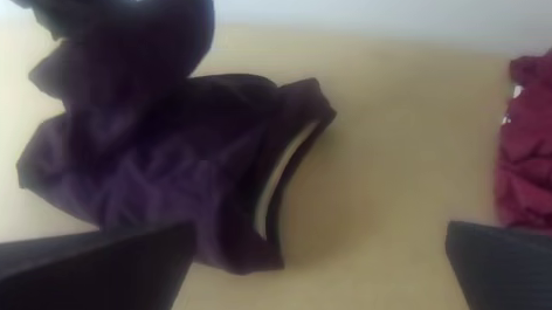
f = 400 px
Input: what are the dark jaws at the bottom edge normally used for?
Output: They are used to grip and pick up objects.
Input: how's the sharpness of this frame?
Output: Soft and a bit blurry
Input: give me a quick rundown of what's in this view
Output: A crumpled dark purple piece of fabric lies on the left of a tan surface, with a pale band showing at its right end. Part of a dark red fabric item is visible at the right edge. Two dark gripper fingers come in from the lower left and lower right.
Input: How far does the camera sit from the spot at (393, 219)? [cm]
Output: 31.3 cm.
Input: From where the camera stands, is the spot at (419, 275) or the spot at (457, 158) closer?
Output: The spot at (419, 275).
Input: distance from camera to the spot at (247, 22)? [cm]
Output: 68.0 cm.
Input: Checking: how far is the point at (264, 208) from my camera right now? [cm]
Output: 32.4 cm.
